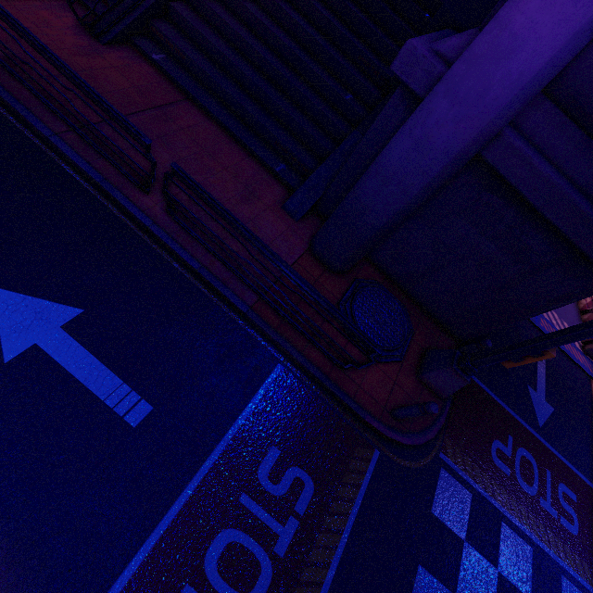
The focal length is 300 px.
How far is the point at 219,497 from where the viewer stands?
4.46 m

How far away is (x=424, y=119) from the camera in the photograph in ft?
14.9

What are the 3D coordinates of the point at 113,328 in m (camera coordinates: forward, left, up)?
(4.84, 2.99, -0.52)

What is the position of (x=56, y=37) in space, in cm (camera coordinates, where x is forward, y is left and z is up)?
(676, 548, 591)

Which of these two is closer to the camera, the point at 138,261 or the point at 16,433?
the point at 16,433

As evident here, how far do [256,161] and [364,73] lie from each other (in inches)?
166

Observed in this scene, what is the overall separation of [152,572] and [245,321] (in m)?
3.78

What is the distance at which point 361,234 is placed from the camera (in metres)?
6.18

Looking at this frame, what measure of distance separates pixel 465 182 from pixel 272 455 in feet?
20.3

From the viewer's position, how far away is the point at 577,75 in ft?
14.8

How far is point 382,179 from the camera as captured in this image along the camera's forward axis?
17.3 feet

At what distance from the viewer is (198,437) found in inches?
184

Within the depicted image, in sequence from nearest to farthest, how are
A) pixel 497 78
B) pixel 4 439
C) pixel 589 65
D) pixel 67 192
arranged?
1. pixel 4 439
2. pixel 497 78
3. pixel 589 65
4. pixel 67 192

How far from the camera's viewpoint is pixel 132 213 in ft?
18.6

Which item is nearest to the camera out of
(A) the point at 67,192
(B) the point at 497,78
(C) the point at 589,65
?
(B) the point at 497,78

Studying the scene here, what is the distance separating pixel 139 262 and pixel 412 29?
399 inches

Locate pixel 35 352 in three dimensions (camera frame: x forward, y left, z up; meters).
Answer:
(4.27, 3.76, -0.81)

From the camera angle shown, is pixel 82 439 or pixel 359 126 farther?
pixel 359 126

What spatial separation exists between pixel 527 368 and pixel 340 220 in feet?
26.8

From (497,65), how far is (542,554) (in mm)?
9569

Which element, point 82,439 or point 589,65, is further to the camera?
point 589,65

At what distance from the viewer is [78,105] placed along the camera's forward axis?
20.4 feet

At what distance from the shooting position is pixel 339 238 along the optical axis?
6.53 metres
